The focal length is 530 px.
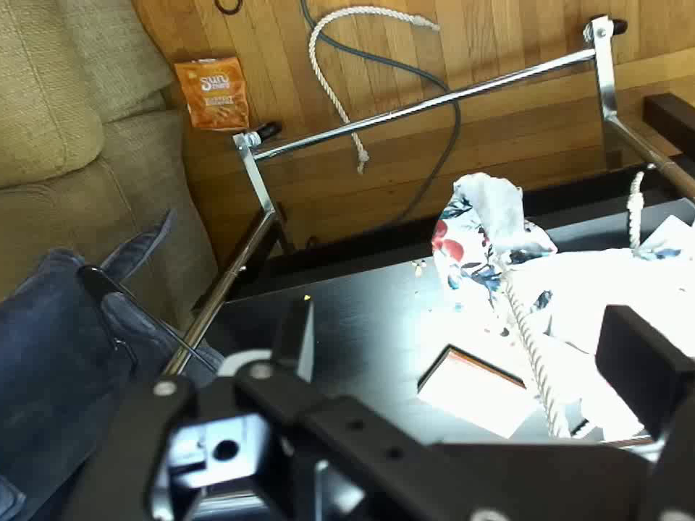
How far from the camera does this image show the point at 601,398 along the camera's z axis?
78.8cm

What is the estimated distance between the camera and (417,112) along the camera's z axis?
103.3 centimetres

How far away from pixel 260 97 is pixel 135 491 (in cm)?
114.2

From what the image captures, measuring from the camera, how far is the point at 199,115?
115.2 centimetres

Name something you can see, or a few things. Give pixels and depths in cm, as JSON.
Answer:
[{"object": "black table", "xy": [337, 325], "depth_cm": 88.5}]

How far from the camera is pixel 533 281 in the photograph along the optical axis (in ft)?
2.408

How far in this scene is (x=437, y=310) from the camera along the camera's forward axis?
845 millimetres

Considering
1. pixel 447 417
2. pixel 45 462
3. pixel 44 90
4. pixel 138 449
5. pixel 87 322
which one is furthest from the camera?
pixel 447 417

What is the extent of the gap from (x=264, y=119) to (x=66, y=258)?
2.017 feet

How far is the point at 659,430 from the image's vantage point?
0.420 ft

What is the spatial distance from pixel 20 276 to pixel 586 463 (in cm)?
97.8

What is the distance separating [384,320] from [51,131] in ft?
1.891

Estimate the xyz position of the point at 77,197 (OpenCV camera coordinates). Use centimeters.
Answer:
(-42.3, -9.9, 84.2)

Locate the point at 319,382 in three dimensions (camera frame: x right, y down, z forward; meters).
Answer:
(-0.050, 0.219, 0.953)

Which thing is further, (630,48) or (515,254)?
(630,48)

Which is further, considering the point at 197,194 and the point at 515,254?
the point at 197,194

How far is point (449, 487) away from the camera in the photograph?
7.4 centimetres

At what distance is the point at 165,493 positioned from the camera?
0.276ft
